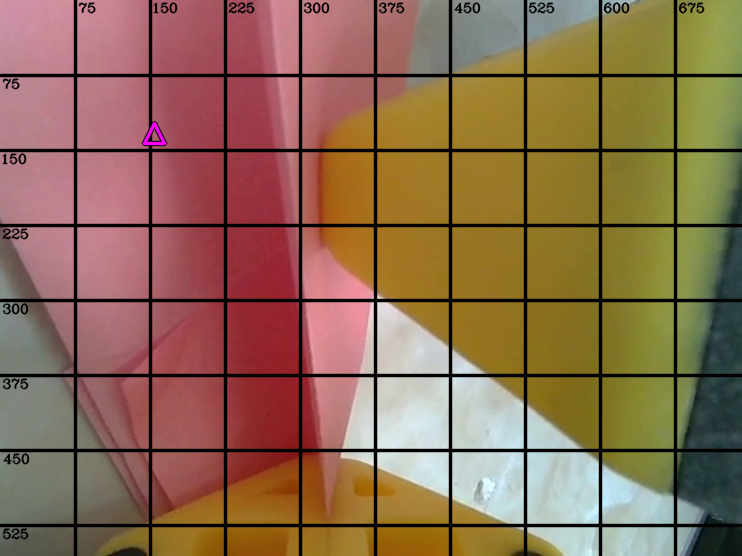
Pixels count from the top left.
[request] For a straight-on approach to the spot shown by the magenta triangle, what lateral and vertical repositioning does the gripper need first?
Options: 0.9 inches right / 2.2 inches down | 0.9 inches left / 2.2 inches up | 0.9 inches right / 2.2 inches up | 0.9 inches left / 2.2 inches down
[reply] 0.9 inches left / 2.2 inches up
